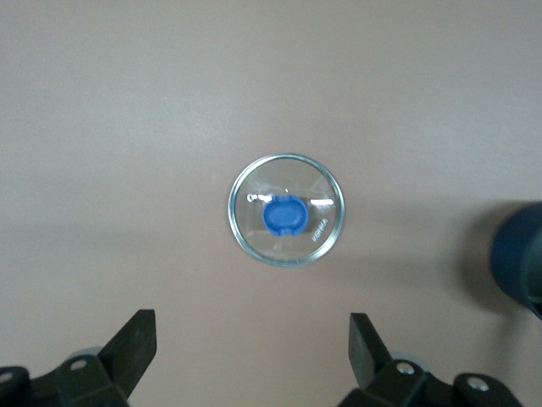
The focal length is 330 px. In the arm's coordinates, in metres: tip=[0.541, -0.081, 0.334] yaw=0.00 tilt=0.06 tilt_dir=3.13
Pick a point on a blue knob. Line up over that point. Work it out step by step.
Blue knob: pixel (284, 215)
Where the gripper would land: (279, 234)
Gap right in the picture ≈ 0.008 m
Gap up in the picture ≈ 0.025 m
Picture right, in the arm's axes = (cos(yaw), sin(yaw)) = (cos(0.00), sin(0.00)) = (1.000, 0.000)
Picture up, in the arm's axes = (-sin(yaw), cos(yaw)) = (0.000, 1.000)
Move = gap right × picture right + gap up × picture up = 0.008 × (1.000, 0.000) + 0.025 × (0.000, 1.000) = (0.008, 0.025) m
New position = tip + move = (0.541, -0.081) + (0.008, 0.025) = (0.549, -0.056) m
Length of the move = √(0.008² + 0.025²) = 0.026 m
Already lined up (within 0.02 m)? 0.026 ≥ 0.02, so no
